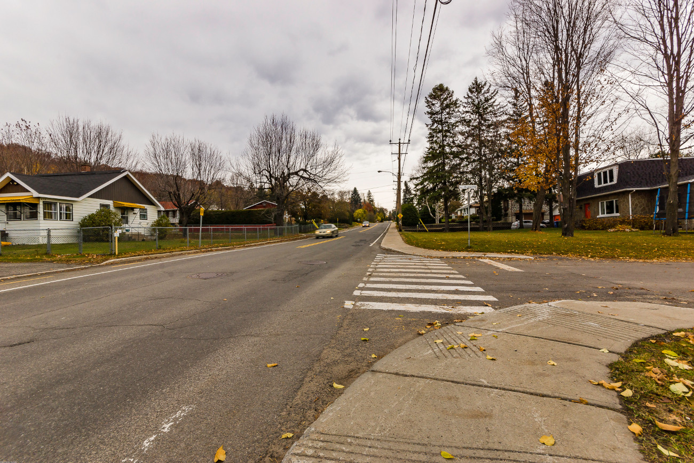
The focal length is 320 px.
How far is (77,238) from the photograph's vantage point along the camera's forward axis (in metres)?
21.7

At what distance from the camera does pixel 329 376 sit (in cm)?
350

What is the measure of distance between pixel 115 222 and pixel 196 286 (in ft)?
71.2

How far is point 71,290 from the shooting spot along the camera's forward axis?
7922 mm

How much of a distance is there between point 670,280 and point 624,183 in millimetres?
28066

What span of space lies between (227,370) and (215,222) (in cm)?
4641

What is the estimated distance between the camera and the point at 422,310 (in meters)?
5.94

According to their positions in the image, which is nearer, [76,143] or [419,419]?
[419,419]

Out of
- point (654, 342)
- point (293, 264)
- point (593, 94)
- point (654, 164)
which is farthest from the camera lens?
point (654, 164)

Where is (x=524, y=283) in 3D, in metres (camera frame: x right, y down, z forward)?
(4.68, 1.36, 8.53)

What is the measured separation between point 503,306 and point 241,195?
6671cm

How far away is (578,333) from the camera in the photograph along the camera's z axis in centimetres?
432

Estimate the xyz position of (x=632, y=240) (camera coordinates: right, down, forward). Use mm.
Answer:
(15248, 498, 17266)

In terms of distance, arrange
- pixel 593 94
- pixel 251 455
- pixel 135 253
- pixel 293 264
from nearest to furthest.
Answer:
pixel 251 455
pixel 293 264
pixel 135 253
pixel 593 94

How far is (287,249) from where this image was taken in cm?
1961

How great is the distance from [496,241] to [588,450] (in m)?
18.3

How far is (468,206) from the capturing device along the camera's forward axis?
57.3 ft

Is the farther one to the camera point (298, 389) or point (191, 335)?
point (191, 335)

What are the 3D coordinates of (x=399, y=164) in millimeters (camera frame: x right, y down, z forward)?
(6685, -8518, 41156)

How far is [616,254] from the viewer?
13.9 metres

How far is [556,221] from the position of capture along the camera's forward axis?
49.5 meters

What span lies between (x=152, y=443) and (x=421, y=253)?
49.0 ft

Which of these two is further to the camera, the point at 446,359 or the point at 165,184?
the point at 165,184
